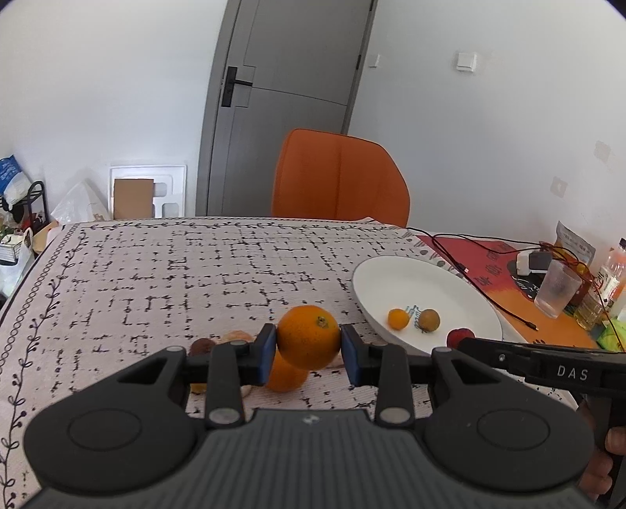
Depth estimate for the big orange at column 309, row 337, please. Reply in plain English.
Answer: Along the camera's viewing axis, the big orange at column 309, row 337 is 131mm out.
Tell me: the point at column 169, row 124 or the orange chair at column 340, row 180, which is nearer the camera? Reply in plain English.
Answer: Between the point at column 169, row 124 and the orange chair at column 340, row 180, the one more in the foreground is the orange chair at column 340, row 180.
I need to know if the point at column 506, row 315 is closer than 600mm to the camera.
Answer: Yes
